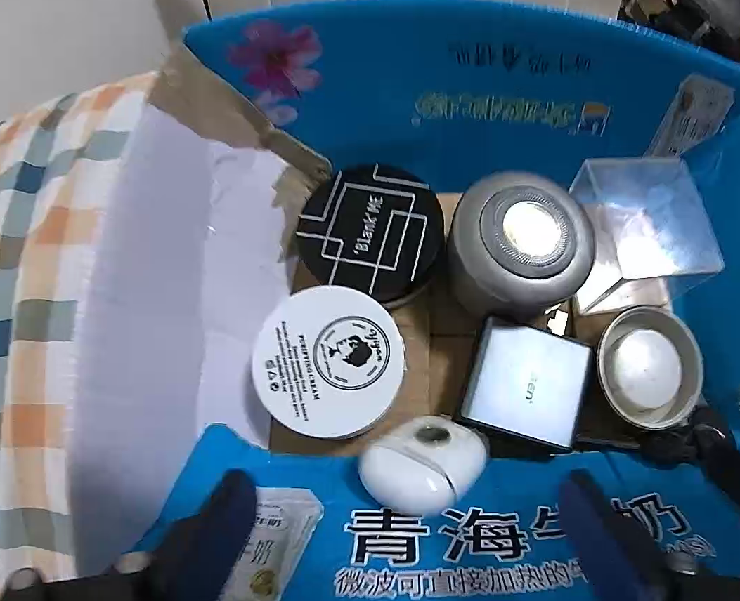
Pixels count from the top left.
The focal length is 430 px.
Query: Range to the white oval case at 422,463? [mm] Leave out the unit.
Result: 160
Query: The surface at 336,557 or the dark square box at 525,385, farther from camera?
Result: dark square box at 525,385
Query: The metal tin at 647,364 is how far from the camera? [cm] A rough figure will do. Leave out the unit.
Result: 18
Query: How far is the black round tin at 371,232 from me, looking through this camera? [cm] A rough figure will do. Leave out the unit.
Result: 21
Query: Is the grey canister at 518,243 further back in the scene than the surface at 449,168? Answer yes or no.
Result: no
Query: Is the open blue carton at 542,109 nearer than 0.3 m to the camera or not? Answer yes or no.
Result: yes
